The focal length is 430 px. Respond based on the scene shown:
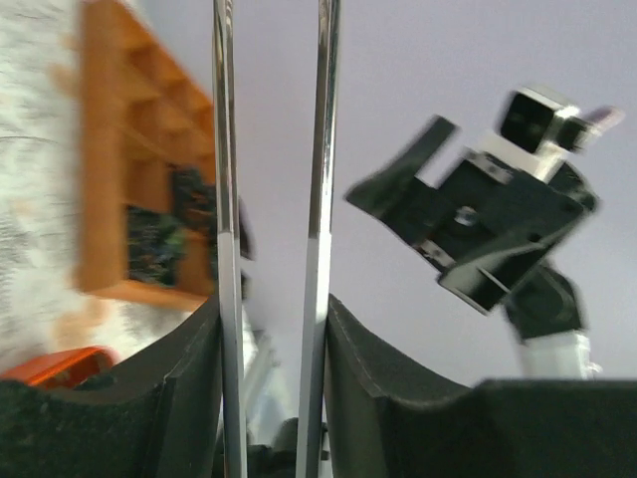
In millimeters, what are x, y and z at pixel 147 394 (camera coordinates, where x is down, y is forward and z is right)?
(23, 60, -25)

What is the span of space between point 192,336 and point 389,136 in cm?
66.7

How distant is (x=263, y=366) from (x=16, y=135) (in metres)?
0.598

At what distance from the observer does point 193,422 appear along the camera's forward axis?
0.084 meters

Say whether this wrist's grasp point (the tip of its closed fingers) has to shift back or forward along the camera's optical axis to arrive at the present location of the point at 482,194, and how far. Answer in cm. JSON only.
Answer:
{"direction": "forward", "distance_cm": 21.2}

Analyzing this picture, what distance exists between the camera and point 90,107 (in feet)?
1.439

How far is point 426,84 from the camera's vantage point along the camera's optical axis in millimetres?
691

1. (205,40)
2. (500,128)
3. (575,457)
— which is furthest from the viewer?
(205,40)

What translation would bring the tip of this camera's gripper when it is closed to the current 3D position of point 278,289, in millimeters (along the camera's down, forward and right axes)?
(78, 689, -66)

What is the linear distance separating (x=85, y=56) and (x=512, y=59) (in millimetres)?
591

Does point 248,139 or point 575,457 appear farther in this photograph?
point 248,139

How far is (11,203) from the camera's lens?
334 mm

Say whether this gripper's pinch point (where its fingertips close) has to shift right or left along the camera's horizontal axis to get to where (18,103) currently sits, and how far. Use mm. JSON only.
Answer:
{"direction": "left", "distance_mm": 255}

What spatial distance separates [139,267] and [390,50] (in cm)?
51.3

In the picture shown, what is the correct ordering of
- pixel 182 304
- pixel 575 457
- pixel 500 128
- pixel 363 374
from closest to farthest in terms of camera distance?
pixel 575 457 → pixel 363 374 → pixel 500 128 → pixel 182 304

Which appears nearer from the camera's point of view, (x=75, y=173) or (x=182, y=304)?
(x=75, y=173)

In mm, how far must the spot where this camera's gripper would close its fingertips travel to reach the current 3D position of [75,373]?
250

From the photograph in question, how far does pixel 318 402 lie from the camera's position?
0.383 feet

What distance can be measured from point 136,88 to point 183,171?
4.94 inches

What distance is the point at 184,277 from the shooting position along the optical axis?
54.7cm

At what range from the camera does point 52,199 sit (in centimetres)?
37.9

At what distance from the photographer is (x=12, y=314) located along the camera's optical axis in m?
0.314

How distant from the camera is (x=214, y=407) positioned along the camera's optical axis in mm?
110

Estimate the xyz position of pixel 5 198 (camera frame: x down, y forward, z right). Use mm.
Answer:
(-33, 329, -259)

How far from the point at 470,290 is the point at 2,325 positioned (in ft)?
1.146

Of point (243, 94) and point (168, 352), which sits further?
point (243, 94)

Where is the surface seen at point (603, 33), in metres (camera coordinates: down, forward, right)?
(-0.291, 0.641, 0.401)
